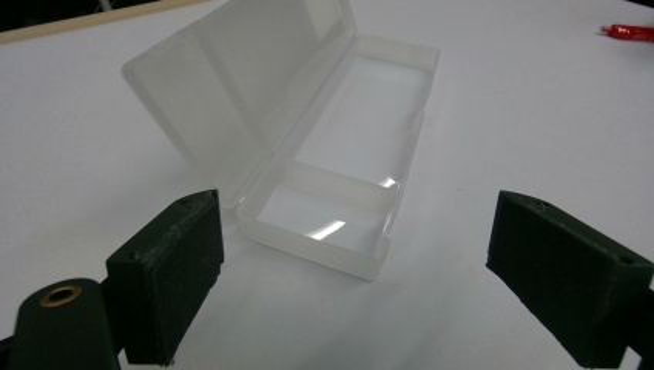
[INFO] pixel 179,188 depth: 19 cm.
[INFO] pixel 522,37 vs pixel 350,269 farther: Pixel 522,37.
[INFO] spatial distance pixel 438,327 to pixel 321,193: 9 cm.
